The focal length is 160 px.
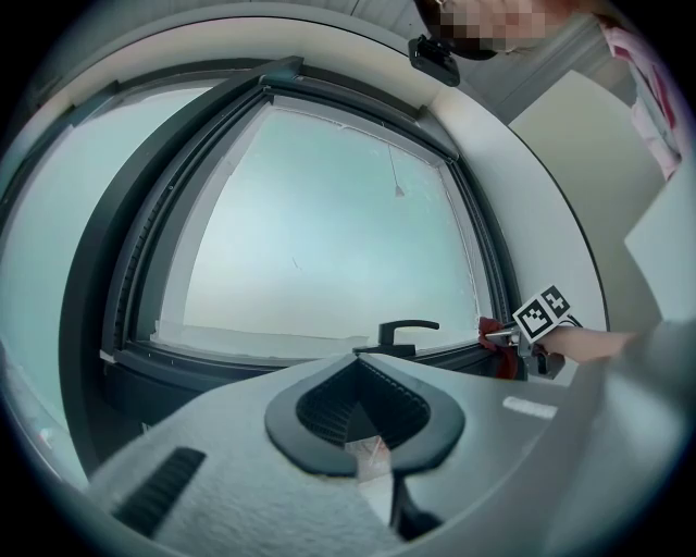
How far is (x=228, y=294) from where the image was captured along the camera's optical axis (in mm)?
226

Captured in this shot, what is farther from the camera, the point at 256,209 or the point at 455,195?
the point at 455,195

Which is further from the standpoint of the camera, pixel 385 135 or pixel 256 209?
pixel 385 135

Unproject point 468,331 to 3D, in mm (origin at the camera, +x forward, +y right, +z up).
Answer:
(405, 334, -157)

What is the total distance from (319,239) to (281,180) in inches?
6.80

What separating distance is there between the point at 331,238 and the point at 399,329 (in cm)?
23.0

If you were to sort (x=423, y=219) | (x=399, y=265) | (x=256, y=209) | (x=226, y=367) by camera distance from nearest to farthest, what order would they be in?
(x=226, y=367) < (x=256, y=209) < (x=399, y=265) < (x=423, y=219)

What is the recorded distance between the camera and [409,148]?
556mm

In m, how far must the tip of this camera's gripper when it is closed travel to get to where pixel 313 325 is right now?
0.171

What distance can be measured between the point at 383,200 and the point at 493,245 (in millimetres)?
396

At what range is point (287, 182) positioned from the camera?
32.4cm

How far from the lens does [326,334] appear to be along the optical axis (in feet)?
0.873

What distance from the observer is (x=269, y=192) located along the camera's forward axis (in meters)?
0.302

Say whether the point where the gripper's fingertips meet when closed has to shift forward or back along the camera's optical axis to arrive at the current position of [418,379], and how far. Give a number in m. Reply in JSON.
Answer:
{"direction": "back", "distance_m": 0.039}

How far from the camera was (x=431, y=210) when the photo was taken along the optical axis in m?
0.497

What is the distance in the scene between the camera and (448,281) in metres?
0.426

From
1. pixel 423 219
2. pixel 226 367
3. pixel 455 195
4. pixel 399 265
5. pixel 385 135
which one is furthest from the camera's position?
pixel 455 195

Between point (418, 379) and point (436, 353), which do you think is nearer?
point (418, 379)

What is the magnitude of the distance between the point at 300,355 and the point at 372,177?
47.6cm

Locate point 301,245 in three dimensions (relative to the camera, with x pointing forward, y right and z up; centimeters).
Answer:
(29.6, -9.3, 5.9)

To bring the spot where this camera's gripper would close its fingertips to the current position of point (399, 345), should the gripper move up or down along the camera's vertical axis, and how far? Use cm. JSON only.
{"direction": "down", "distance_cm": 6.5}

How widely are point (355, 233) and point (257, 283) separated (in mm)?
218

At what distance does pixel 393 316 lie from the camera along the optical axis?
32.4 centimetres

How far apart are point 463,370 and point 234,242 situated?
50.0 cm

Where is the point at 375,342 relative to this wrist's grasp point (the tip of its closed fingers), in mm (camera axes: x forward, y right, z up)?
(179, 36, -67)

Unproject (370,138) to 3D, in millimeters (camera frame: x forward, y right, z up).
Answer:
(509, 68, 520)

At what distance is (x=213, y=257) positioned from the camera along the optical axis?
230 millimetres
